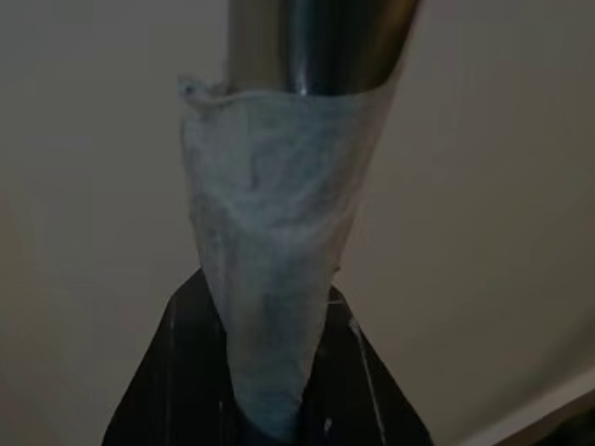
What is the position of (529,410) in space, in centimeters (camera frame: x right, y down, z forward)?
(24.5, 19.9, 79.0)

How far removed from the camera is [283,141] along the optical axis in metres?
0.061

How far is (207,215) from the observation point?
0.065 m

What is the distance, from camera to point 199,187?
65 millimetres

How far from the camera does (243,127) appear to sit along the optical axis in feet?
0.202

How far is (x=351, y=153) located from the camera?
0.207 ft

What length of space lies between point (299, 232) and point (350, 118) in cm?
1.1

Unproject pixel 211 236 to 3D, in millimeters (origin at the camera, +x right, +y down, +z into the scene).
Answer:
(-8, 1, 66)

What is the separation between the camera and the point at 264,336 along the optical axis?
68 mm

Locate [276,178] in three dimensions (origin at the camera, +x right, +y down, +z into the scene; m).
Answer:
(-0.002, -0.004, 0.062)

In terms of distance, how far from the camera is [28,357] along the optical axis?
0.297m

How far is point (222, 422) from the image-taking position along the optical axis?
7.0 cm

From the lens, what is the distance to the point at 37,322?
286 mm
